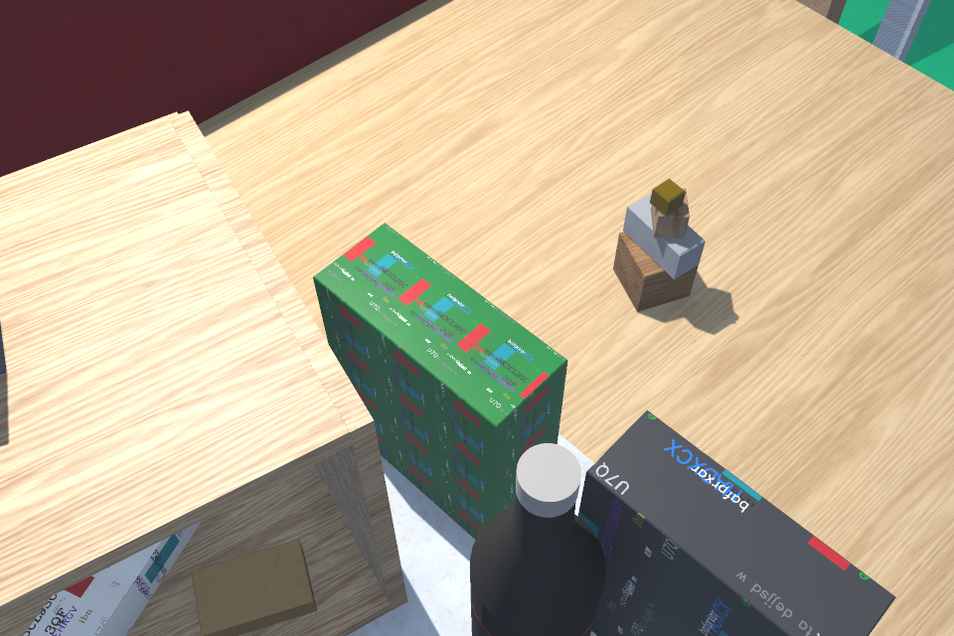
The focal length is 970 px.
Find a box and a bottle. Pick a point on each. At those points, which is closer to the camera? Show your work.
Box: pixel (253, 590), depth ≈ 68.9 cm
Bottle: pixel (538, 556), depth ≈ 49.0 cm
Compare the depths: 49.0 < 68.9
Closer: bottle
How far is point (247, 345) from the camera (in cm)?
52.6
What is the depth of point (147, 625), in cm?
69.6
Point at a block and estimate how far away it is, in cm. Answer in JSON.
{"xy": [667, 197], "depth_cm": 77.3}
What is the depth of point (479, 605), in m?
0.54
